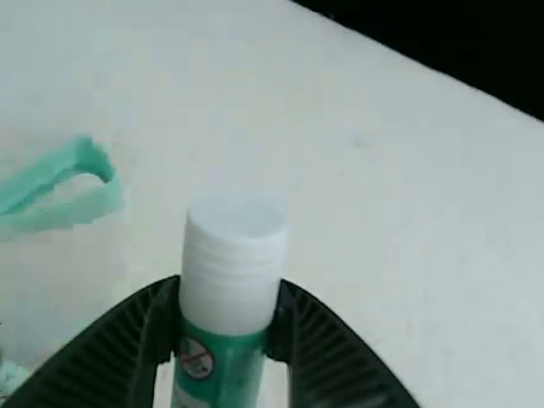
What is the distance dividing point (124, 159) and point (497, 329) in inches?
11.71

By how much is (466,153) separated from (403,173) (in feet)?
0.189

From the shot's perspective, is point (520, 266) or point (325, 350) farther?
point (520, 266)

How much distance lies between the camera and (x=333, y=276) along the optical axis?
39.2cm

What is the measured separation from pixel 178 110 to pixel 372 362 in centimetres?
35.9

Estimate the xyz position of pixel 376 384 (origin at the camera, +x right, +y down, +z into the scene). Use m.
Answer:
(0.018, 0.032, 0.096)

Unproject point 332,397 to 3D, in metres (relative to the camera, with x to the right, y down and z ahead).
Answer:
(0.010, 0.033, 0.093)

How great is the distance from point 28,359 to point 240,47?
0.961 feet

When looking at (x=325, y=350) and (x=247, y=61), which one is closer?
(x=325, y=350)

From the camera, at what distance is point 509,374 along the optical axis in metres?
0.380

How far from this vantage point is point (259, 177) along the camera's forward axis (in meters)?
0.416

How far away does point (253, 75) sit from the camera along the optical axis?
454 mm

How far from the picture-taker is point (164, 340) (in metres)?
0.121

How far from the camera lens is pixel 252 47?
46.4 cm

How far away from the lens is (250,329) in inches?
4.87

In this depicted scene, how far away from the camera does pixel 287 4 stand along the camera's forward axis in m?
0.487

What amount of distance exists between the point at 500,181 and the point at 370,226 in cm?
11.6

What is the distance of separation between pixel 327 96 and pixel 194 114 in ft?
0.367

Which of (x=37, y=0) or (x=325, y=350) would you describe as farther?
(x=37, y=0)

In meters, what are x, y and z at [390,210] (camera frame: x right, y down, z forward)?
(0.090, 0.005, 0.420)

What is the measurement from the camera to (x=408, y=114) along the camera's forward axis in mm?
456
